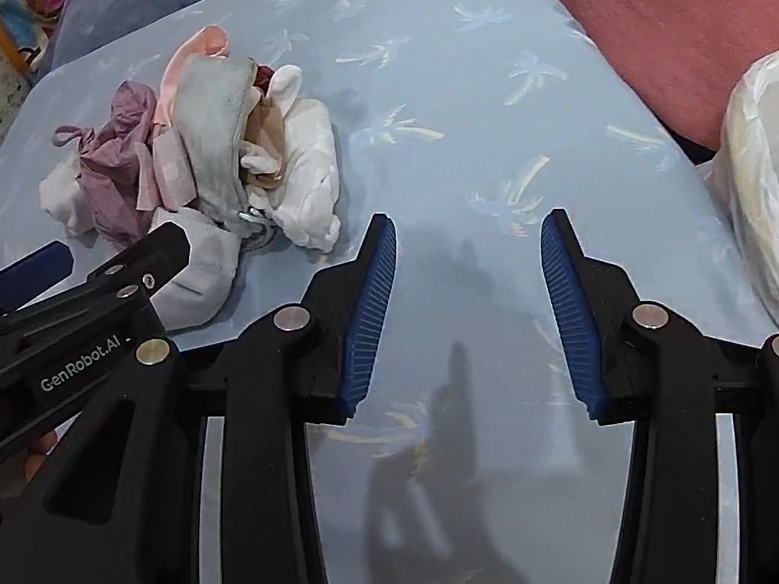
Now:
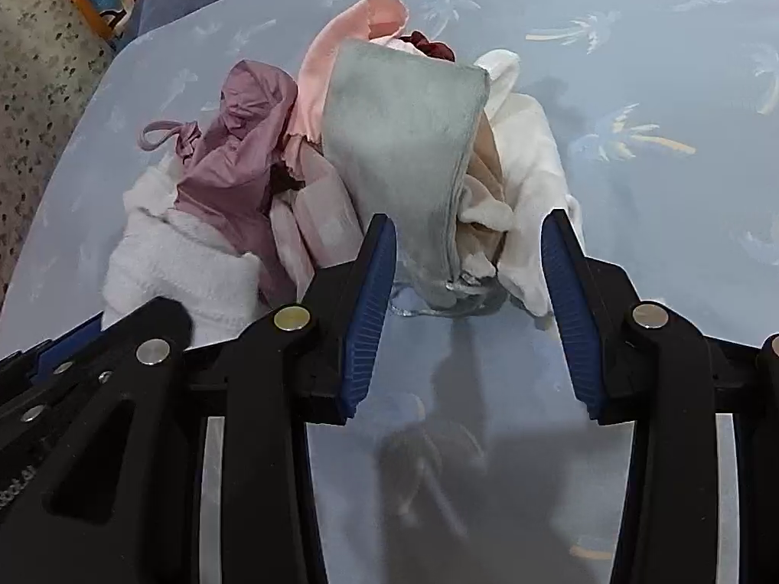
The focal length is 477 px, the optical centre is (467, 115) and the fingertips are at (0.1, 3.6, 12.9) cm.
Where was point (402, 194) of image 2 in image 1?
[207, 144]
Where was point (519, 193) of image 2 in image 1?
[294, 162]
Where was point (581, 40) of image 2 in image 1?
[375, 60]
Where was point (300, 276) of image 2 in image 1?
[149, 208]
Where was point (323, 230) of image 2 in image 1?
[165, 171]
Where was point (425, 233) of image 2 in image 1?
[219, 171]
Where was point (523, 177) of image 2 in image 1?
[301, 153]
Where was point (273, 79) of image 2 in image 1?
[143, 94]
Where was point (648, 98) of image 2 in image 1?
[417, 99]
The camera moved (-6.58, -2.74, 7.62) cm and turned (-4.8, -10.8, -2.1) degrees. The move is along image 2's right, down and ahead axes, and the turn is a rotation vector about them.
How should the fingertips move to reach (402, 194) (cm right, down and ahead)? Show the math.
Same point in image 1: (207, 144)
Lens distortion: too large to triangulate
Estimated depth ≈ 15.4 cm
Right of the camera = (x - centre x) · depth / focal length = (402 - 467) · 15.4 / 477 = -2.1 cm
Down from the camera = (y - centre y) · depth / focal length = (194 - 115) · 15.4 / 477 = 2.6 cm
Offset = (right, down, depth) - fingertips = (-2.1, 2.6, 15.4) - (0.1, 3.6, 12.9) = (-2.2, -1.0, 2.5) cm
If I closed now, would that point be between the fingertips? no
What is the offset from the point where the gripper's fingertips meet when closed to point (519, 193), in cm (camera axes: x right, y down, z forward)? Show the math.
Same point in image 1: (294, 162)
Lens distortion: too large to triangulate
Estimated depth ≈ 18.0 cm
Right of the camera = (x - centre x) · depth / focal length = (519 - 467) · 18.0 / 477 = 2.0 cm
Down from the camera = (y - centre y) · depth / focal length = (193 - 115) · 18.0 / 477 = 2.9 cm
Offset = (right, down, depth) - fingertips = (2.0, 2.9, 18.0) - (0.1, 3.6, 12.9) = (1.9, -0.7, 5.1) cm
If I closed now, would that point be between the fingertips? no
